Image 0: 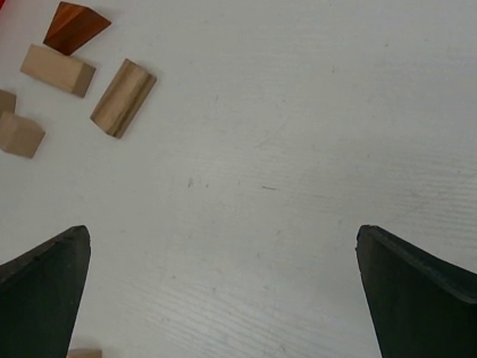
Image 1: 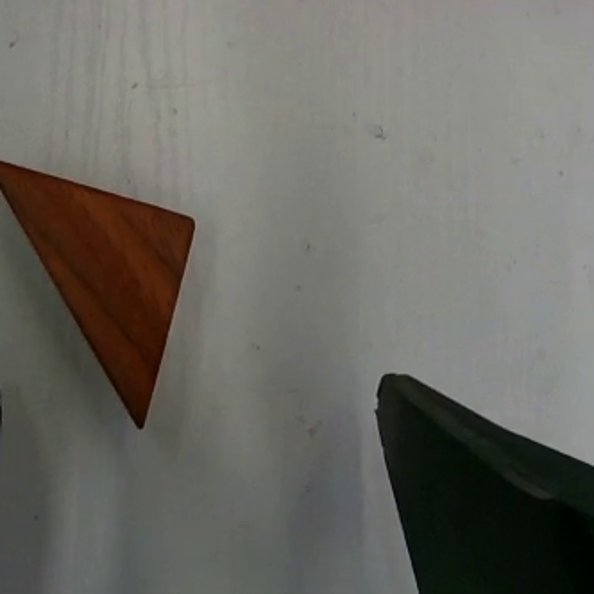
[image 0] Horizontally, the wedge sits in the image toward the left.
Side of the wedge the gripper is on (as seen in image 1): right
